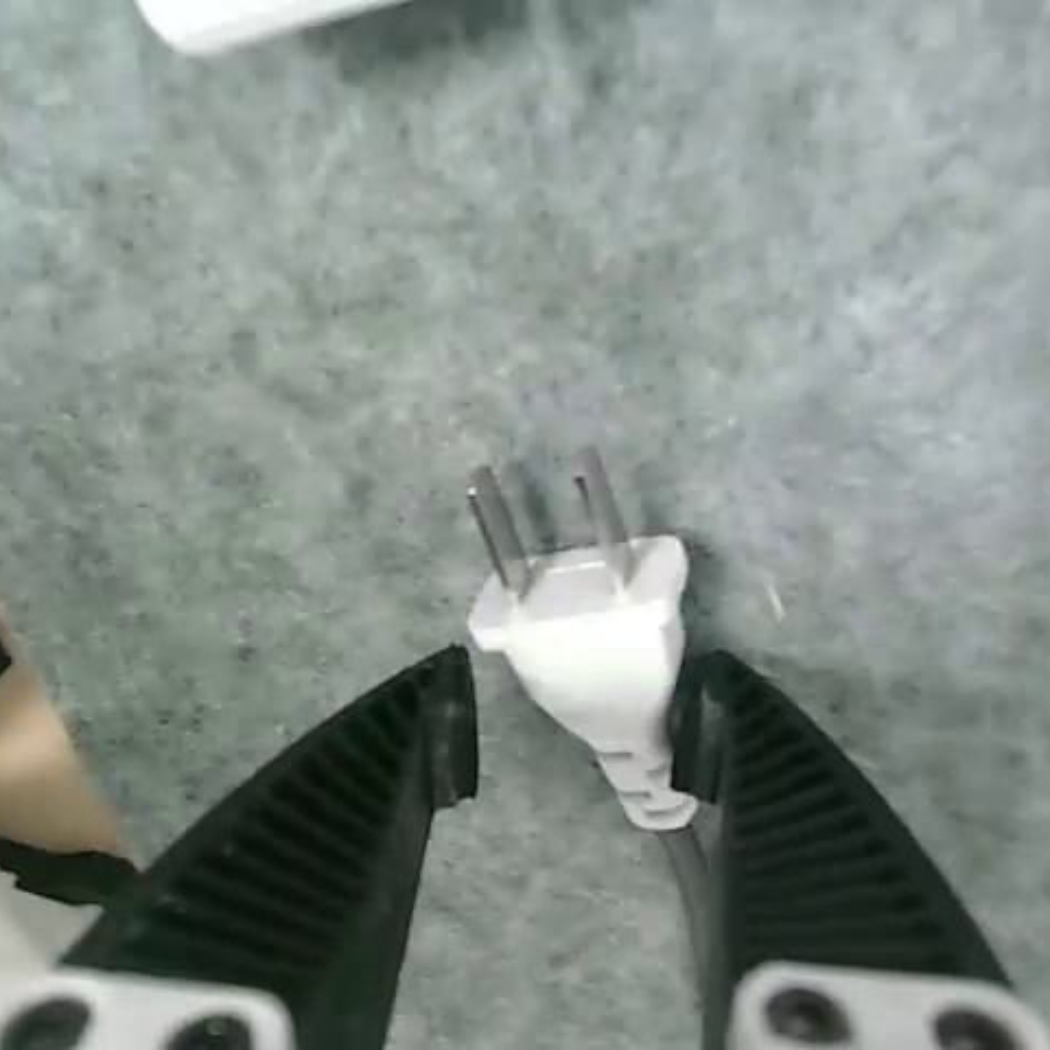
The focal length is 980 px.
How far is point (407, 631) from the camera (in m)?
0.127
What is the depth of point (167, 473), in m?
0.121
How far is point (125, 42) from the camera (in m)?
0.097
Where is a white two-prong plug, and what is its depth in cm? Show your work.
Position in the image: (582, 622)
Opposite edges: (478, 645), (684, 637)
Span in pixels = √((684 − 478)² + (645 − 637)²) = 206 px
Actual span ≈ 2.3 cm
Distance from the camera = focal length × actual span ÷ span in pixels = 980 × 2.3 ÷ 206 = 10.9 cm
